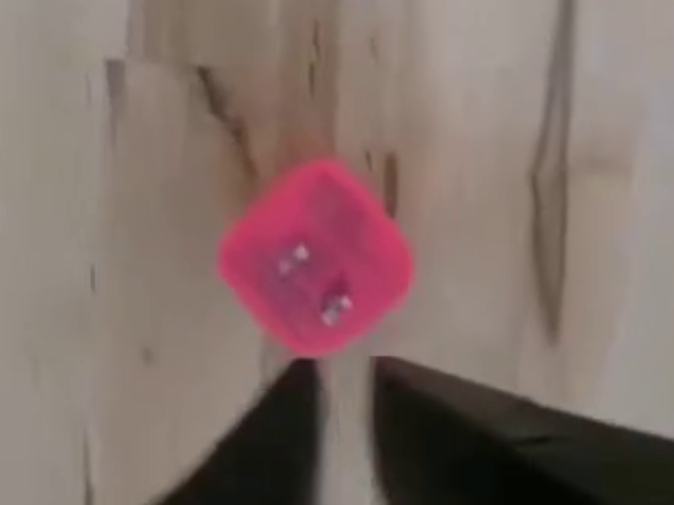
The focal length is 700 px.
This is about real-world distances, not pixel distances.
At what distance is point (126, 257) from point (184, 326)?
0.071 ft

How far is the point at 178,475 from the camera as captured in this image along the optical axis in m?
0.170

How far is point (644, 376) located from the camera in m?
0.176

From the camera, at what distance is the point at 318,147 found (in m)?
0.162

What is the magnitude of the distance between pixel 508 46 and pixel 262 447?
0.399ft

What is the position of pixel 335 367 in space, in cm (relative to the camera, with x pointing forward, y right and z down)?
(16.9, -0.1, 2.8)

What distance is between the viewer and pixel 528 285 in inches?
6.71

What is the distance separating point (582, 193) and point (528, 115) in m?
0.022

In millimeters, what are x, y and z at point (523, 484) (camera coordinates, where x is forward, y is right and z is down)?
(69, 18, 22)

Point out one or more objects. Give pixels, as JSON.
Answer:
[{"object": "pink block", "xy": [316, 260]}]

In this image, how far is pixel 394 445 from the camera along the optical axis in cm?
9.5

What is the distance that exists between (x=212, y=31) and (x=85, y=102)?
0.033m

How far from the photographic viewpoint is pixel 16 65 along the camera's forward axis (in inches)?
6.10

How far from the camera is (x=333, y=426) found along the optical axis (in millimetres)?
171

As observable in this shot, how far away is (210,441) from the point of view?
17.0 centimetres
